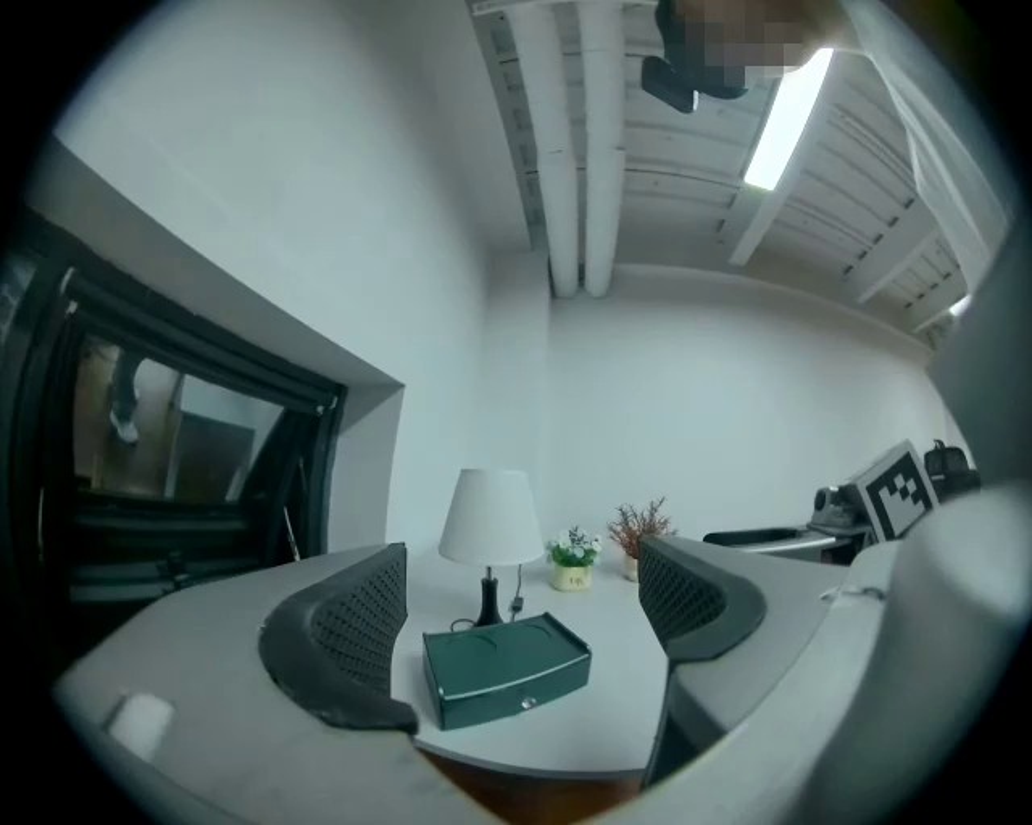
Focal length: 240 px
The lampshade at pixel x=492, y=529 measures 0.163 m across.
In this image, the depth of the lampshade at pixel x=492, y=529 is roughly 0.385 m.
